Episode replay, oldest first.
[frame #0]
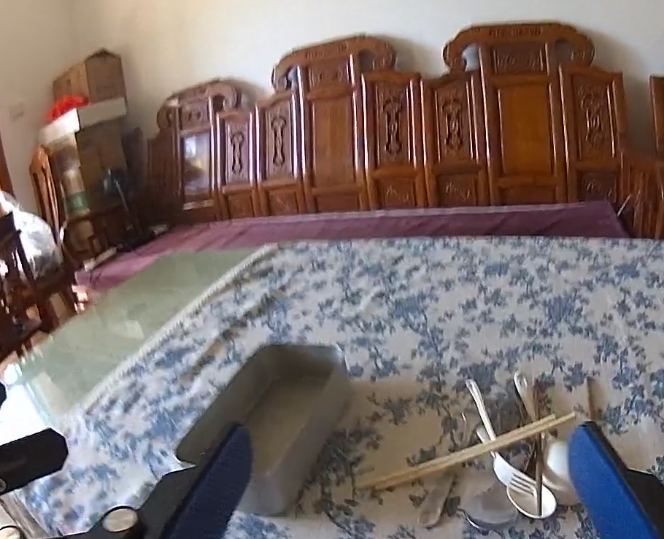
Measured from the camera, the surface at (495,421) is 16 inches away.
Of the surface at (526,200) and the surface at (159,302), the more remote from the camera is the surface at (526,200).
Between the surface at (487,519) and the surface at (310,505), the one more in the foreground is the surface at (487,519).
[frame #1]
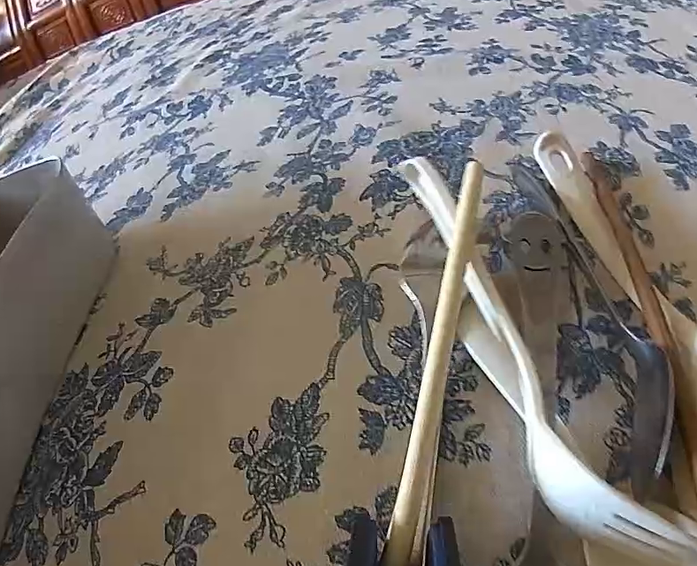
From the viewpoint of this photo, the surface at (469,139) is 9 inches away.
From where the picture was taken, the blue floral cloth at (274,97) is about 13 inches away.
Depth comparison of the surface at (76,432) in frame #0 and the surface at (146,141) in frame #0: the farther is the surface at (146,141) in frame #0.
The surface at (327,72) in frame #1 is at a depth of 13 inches.
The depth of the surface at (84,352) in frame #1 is 8 inches.
